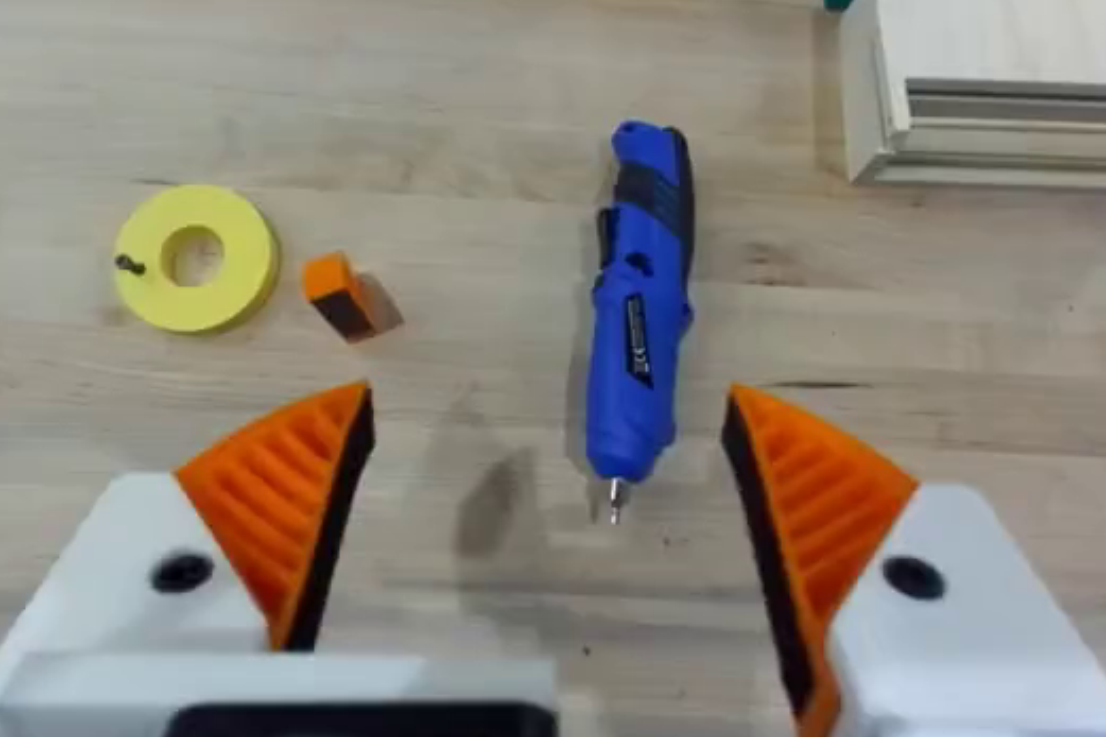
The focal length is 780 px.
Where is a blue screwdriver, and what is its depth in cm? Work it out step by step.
Location: (642, 311)
Opposite edges: (631, 488), (652, 125)
Apparent span = √((652 - 631)² + (488 - 125)²) = 364 px
Physical span ≈ 20.3 cm
Depth = focal length × physical span / apparent span = 780 × 20.3 / 364 = 43.5 cm
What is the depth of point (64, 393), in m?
0.441
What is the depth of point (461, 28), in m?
0.493
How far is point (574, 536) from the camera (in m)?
0.424
